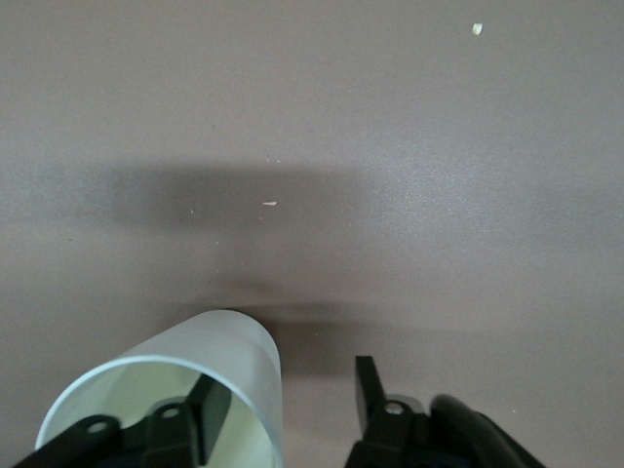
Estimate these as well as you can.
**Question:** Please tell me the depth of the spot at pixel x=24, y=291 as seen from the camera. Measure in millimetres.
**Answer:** 192 millimetres.

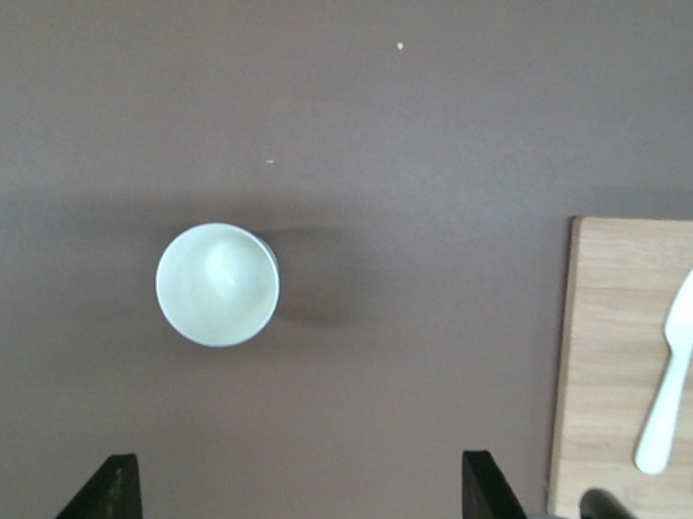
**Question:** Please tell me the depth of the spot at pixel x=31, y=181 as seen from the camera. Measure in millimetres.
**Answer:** 408 millimetres.

